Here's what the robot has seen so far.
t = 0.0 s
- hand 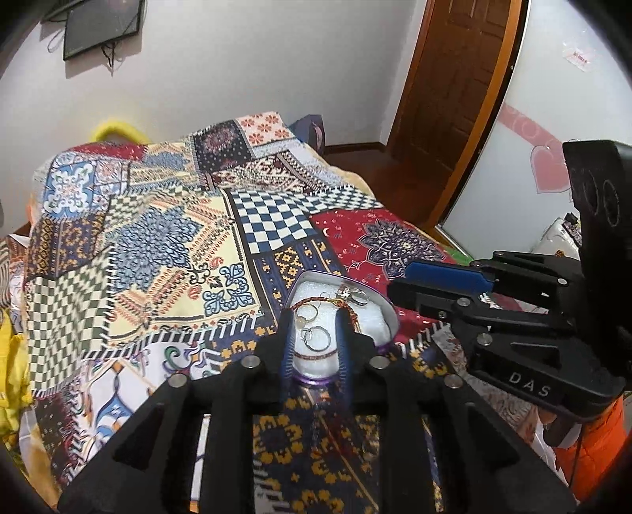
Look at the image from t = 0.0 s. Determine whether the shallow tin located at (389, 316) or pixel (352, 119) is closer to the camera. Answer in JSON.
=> {"estimate": "shallow tin located at (389, 316)"}
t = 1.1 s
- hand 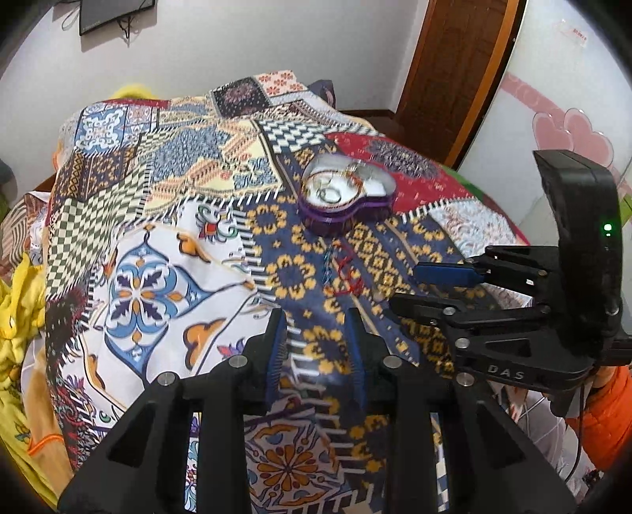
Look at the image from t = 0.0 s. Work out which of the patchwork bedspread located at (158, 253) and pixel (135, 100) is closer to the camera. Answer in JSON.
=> {"estimate": "patchwork bedspread located at (158, 253)"}
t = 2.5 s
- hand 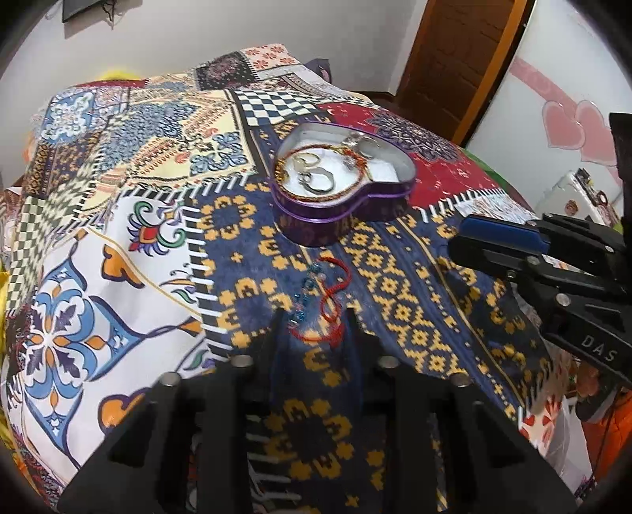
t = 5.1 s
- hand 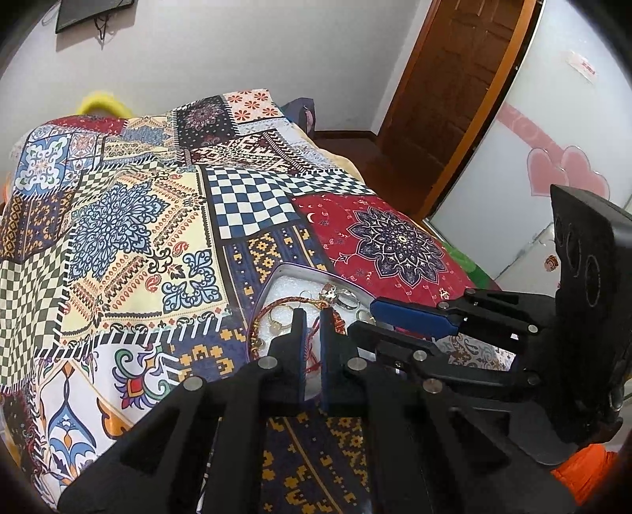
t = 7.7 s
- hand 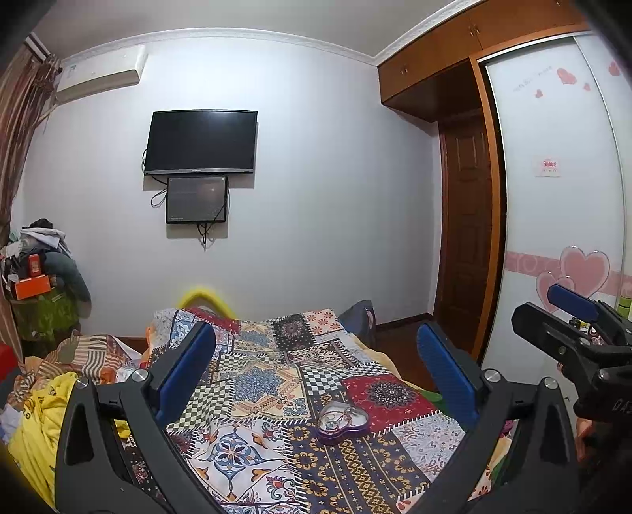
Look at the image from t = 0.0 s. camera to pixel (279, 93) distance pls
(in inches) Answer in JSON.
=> {"estimate_in": 47.1}
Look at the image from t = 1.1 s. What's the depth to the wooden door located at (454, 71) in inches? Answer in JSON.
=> {"estimate_in": 46.0}
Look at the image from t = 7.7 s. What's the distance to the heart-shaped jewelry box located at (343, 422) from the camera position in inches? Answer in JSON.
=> {"estimate_in": 14.6}
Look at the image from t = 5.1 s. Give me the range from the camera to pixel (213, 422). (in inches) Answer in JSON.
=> {"estimate_in": 2.3}
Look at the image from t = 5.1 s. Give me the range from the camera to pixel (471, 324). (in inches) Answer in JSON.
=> {"estimate_in": 4.7}
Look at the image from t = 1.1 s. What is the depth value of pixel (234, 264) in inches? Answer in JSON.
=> {"estimate_in": 7.8}
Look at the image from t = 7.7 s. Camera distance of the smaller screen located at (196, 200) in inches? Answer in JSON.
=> {"estimate_in": 51.8}
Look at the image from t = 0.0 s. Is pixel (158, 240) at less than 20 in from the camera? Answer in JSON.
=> {"estimate": true}
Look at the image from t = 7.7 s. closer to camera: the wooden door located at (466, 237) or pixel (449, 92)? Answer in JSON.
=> {"estimate": "pixel (449, 92)"}
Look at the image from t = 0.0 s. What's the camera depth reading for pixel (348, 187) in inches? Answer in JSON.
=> {"estimate_in": 17.7}
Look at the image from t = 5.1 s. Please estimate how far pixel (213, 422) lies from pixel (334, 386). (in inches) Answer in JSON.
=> {"estimate_in": 1.6}
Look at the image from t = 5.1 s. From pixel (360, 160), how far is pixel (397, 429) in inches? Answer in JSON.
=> {"estimate_in": 73.0}
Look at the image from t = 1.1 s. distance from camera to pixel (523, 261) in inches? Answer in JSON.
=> {"estimate_in": 5.2}
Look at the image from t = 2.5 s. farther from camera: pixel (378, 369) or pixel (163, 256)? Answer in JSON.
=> {"estimate": "pixel (163, 256)"}
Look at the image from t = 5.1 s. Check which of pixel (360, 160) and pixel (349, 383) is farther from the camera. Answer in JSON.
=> {"estimate": "pixel (360, 160)"}
